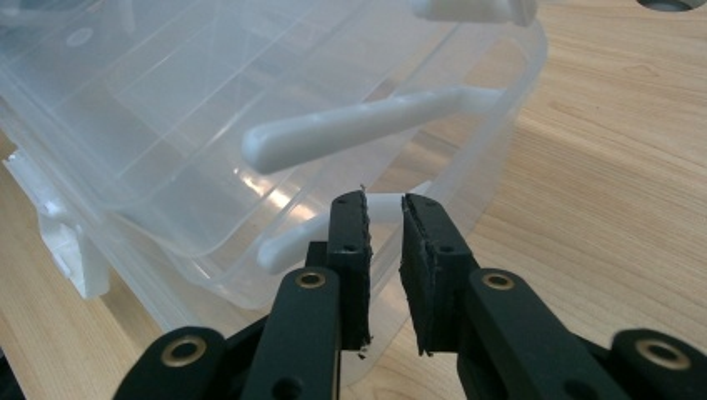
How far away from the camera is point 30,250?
278 millimetres

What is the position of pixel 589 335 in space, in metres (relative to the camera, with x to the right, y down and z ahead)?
(0.116, 0.067, 0.176)

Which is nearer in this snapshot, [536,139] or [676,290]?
[676,290]

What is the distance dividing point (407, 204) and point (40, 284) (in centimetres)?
29.3

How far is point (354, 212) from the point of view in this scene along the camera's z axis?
92 mm

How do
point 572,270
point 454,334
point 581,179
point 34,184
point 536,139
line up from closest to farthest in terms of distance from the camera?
point 454,334, point 34,184, point 572,270, point 581,179, point 536,139

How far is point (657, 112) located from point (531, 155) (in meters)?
0.088

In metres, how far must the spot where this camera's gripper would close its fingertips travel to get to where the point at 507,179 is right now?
0.151

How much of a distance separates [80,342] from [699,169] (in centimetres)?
39.0

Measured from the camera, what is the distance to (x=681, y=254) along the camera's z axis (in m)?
0.187

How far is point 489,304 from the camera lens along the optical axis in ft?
0.203

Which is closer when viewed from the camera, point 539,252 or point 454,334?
point 454,334

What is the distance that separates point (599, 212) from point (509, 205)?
49 mm

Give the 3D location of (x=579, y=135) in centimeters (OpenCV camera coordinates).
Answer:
(15.0, -4.2, 23.8)

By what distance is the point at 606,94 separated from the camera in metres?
0.252

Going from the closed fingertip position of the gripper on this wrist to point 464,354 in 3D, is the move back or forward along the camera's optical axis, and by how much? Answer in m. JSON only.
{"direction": "back", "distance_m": 0.040}

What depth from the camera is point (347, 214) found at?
9.2 centimetres

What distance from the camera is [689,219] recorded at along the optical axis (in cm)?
19.6

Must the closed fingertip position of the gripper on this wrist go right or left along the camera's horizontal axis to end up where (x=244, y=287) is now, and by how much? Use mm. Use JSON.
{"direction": "left", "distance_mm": 75}

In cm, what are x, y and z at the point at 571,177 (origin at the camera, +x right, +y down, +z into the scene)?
(13.5, -1.4, 22.3)

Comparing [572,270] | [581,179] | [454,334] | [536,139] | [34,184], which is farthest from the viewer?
[536,139]

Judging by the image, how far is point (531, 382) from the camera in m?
0.046

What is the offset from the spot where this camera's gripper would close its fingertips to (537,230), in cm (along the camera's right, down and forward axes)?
(9.8, 1.1, 9.7)

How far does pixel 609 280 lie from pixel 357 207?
6.55 inches

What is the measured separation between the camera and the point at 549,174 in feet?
0.746

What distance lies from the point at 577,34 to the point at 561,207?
0.552 feet

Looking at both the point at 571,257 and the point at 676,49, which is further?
the point at 676,49
